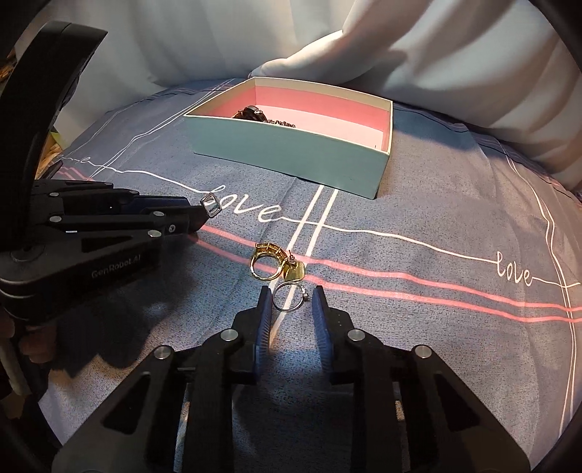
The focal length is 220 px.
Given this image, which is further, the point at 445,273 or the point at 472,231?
the point at 472,231

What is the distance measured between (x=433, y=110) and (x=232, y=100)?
34.5 cm

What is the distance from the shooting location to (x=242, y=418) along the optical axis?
0.080 meters

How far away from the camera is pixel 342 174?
0.177m

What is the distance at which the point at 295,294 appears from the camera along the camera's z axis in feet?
0.421

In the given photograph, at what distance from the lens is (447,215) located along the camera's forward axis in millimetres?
164

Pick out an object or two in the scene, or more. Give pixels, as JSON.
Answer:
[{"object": "gold ring", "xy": [267, 264]}]

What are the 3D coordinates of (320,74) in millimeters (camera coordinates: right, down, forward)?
(51, -272, 306)

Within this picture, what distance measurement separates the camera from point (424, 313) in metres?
0.112

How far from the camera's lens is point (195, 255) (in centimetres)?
14.2

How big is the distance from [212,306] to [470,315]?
165 mm

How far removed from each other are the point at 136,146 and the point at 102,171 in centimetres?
6.6

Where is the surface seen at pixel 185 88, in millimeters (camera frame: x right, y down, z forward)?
(-271, -378, 439)

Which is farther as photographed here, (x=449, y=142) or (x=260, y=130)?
(x=449, y=142)

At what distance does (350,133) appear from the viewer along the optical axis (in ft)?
0.832

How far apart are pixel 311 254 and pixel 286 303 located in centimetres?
3.8

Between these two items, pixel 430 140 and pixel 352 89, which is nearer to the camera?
pixel 430 140

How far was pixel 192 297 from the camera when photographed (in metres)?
0.123
